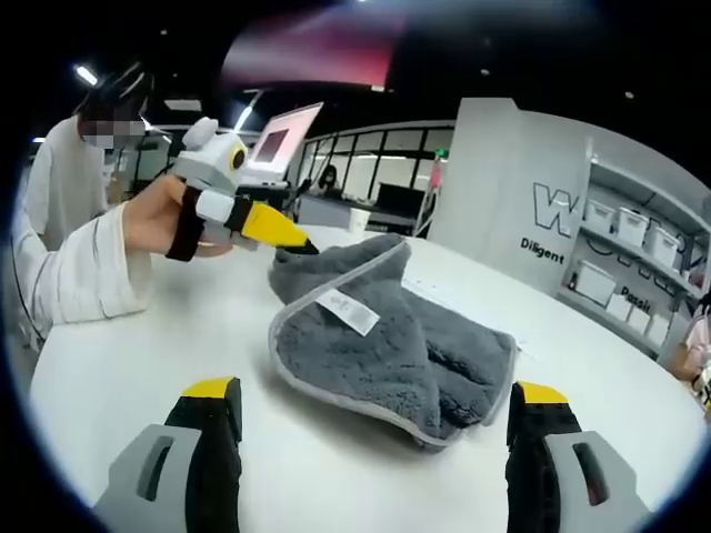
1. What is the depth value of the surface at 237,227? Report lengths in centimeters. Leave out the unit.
14.3
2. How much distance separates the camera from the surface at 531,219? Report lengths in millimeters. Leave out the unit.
2039
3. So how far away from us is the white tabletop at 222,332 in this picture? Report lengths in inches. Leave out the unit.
7.2
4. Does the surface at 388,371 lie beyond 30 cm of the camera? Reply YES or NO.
NO
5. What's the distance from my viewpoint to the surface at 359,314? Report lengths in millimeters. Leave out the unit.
203
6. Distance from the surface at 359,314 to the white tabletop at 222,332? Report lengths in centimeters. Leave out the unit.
13.0
